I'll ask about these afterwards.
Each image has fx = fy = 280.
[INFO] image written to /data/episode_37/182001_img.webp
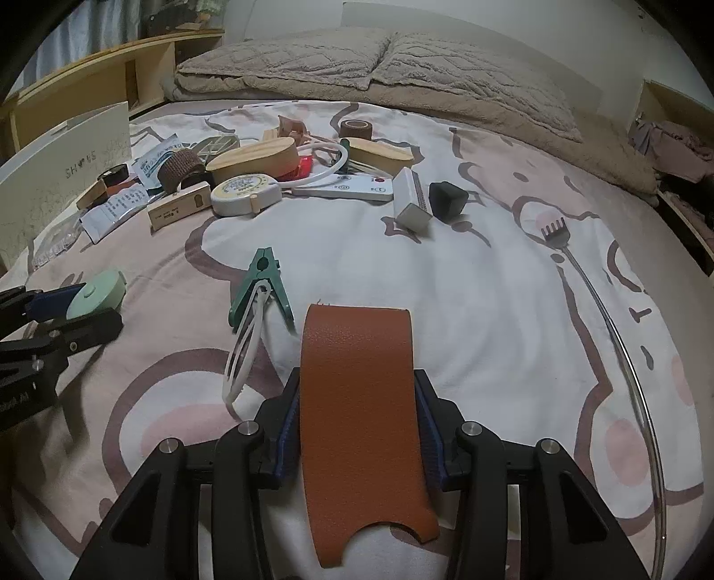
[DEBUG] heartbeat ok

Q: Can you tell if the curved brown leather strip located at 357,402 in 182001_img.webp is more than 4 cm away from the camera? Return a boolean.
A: true
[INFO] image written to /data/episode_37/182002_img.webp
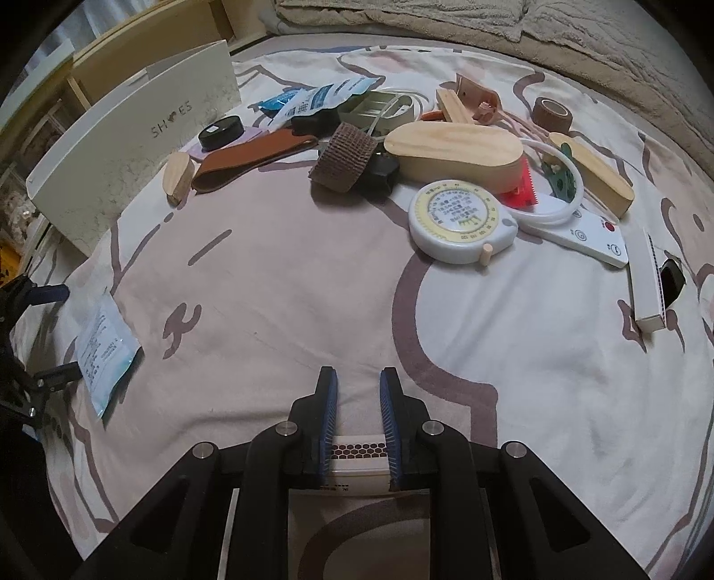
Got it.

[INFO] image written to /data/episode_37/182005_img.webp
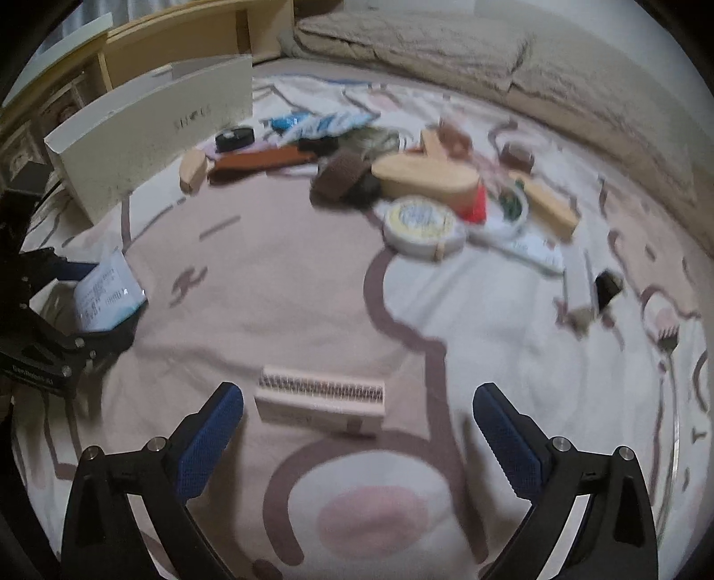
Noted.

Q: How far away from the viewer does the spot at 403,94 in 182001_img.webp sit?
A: 59.1 cm
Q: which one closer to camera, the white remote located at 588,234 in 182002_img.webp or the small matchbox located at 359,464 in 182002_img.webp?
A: the small matchbox
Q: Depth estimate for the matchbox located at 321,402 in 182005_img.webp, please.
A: 11.1 cm
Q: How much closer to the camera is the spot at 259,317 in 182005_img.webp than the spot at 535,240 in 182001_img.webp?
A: 5.3 cm
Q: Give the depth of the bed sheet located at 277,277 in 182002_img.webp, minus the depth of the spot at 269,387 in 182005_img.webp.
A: 2.8 cm
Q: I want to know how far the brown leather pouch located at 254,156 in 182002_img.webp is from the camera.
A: 18.7 cm
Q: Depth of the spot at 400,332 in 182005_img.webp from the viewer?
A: 14.9 cm
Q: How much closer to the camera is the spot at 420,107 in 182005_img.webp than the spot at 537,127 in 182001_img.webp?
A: 26.5 cm
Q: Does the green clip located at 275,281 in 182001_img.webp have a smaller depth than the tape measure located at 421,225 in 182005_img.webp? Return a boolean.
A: true
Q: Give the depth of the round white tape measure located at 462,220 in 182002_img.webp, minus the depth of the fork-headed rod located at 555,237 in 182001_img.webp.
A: -8.5 cm
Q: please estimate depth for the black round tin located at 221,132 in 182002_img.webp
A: 20.6 cm
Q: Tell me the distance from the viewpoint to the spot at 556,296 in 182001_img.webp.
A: 16.0 cm
